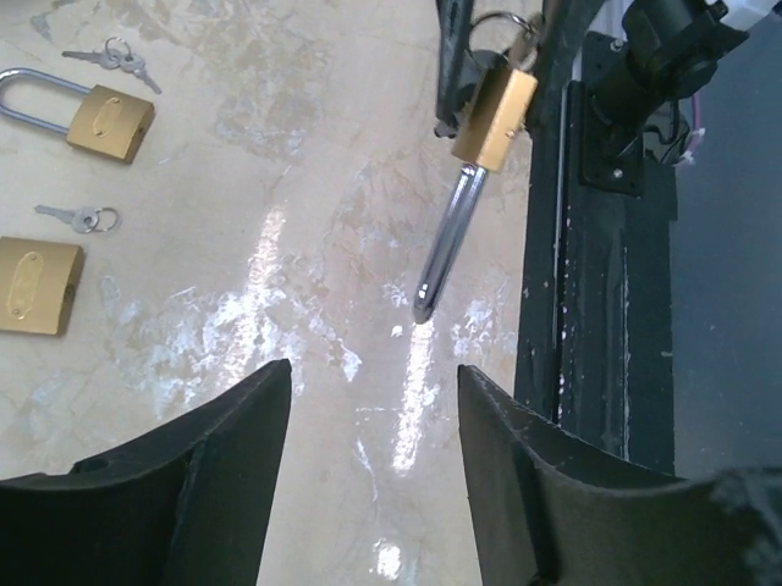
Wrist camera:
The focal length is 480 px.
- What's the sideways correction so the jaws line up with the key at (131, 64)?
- Roughly 22.0 centimetres to the left.
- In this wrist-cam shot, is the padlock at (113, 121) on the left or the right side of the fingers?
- I'd say left.
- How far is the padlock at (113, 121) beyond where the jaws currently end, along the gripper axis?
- 27.3 centimetres.
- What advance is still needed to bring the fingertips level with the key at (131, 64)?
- Looks like 34.1 centimetres.
